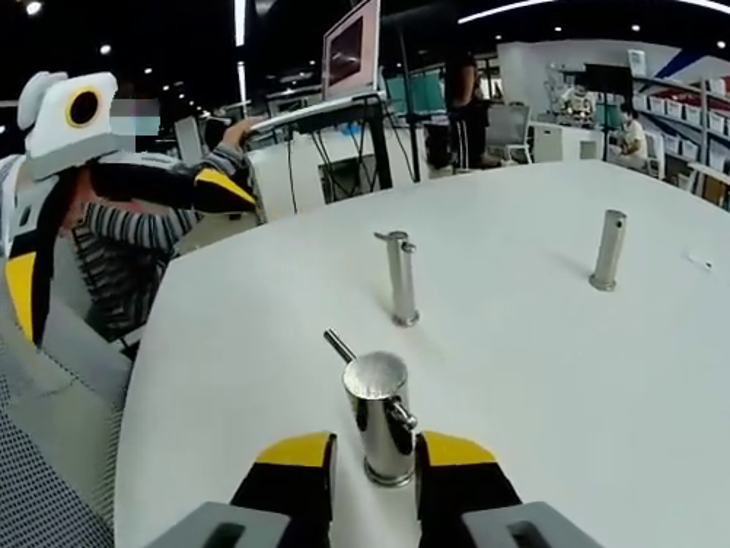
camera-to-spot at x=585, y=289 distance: 209 mm
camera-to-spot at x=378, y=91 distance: 519 mm
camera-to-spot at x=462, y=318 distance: 204 mm
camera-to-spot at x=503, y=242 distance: 297 mm
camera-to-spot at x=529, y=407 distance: 132 mm
